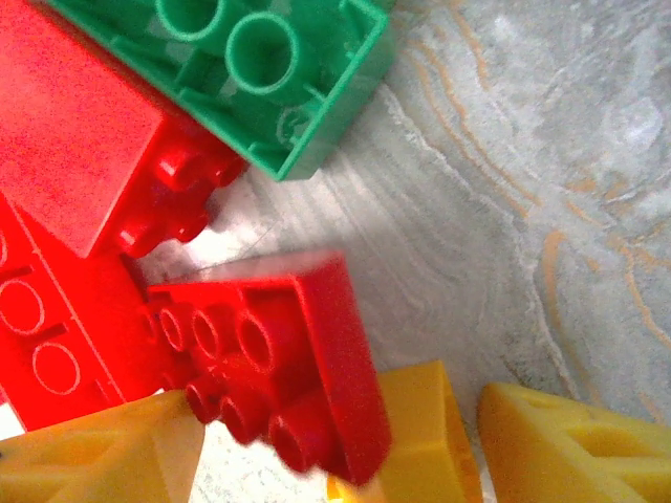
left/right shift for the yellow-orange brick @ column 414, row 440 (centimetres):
right by 1
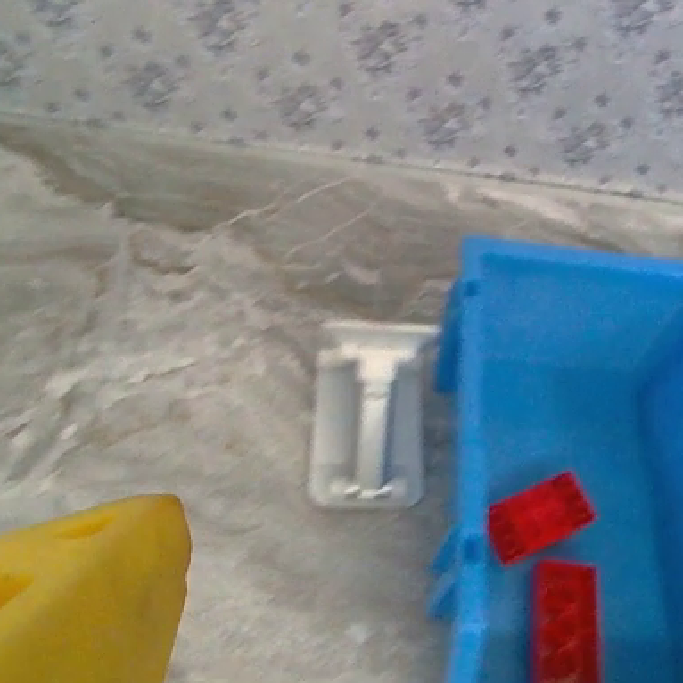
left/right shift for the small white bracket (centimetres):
left by 4
